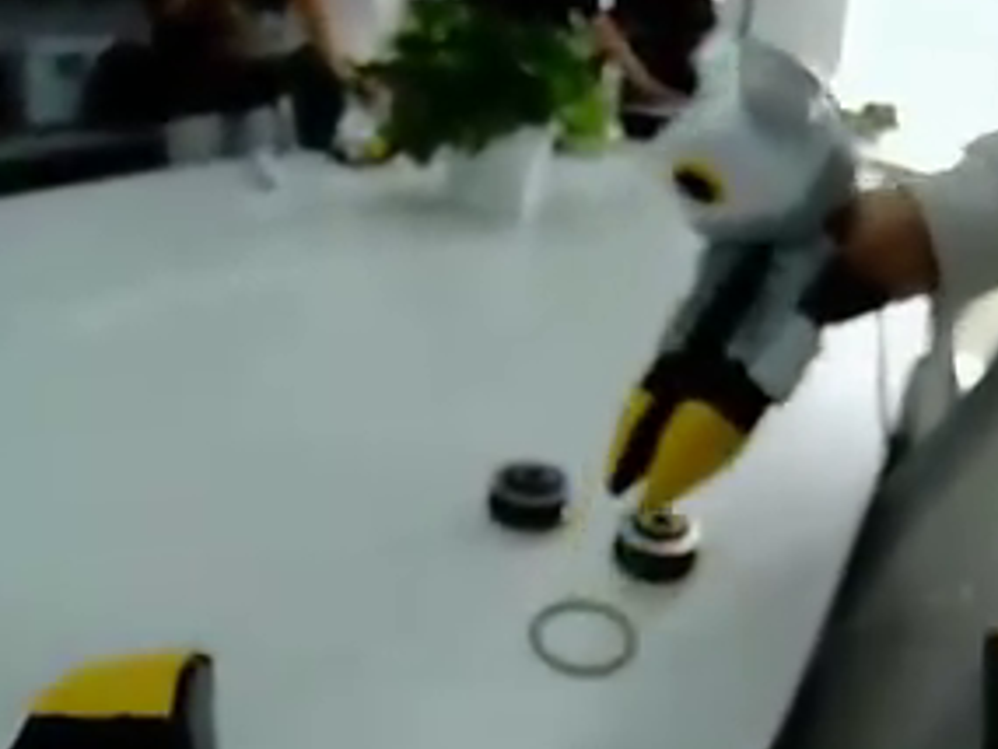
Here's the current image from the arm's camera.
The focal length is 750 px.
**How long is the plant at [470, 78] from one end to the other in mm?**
283

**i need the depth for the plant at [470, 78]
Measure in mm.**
930

